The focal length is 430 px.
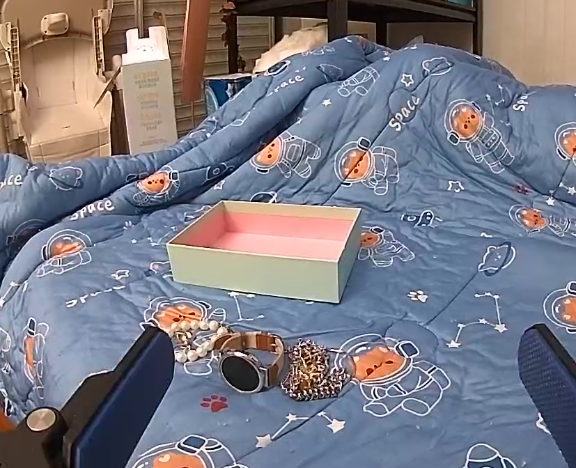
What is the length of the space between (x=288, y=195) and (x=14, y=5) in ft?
4.55

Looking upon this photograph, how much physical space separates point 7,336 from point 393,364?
46.1 cm

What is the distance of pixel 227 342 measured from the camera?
0.37 m

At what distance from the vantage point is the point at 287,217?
23.00 inches

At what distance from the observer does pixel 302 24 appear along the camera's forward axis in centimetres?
215.2

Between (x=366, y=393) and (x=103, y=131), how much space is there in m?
1.44

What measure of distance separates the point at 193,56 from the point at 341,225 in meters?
0.81

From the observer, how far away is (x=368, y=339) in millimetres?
384

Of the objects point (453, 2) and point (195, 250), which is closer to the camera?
point (195, 250)

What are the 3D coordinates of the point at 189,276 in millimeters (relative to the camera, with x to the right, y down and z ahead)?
(-115, 50, 487)

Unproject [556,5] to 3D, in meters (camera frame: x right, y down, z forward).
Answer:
(0.913, -0.790, 1.116)

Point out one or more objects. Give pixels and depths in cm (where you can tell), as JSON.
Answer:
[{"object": "wristwatch", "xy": [246, 368], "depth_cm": 32.9}, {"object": "pearl bracelet", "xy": [197, 340]}, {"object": "blue space-print quilt", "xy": [554, 313], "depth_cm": 37.6}]

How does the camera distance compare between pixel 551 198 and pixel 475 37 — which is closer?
pixel 551 198

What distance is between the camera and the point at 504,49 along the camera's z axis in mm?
1343

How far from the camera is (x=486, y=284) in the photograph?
1.449 feet

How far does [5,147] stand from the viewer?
1.31 metres

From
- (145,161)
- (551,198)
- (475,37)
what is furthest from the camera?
(475,37)

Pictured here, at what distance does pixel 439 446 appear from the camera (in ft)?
0.84
